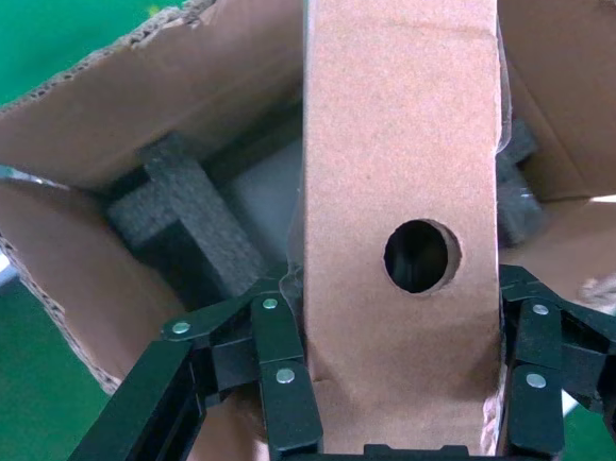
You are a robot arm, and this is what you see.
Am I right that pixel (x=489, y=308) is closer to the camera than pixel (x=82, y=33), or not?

yes

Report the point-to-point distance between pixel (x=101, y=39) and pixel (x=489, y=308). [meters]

0.485m

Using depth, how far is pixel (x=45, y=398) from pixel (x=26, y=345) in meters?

0.053m

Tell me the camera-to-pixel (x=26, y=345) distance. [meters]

0.458m

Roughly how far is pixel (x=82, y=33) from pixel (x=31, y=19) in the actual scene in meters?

0.045m

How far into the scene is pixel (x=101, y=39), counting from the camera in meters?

0.480m

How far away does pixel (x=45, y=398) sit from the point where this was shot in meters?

0.458m

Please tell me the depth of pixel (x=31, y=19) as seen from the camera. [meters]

0.478m

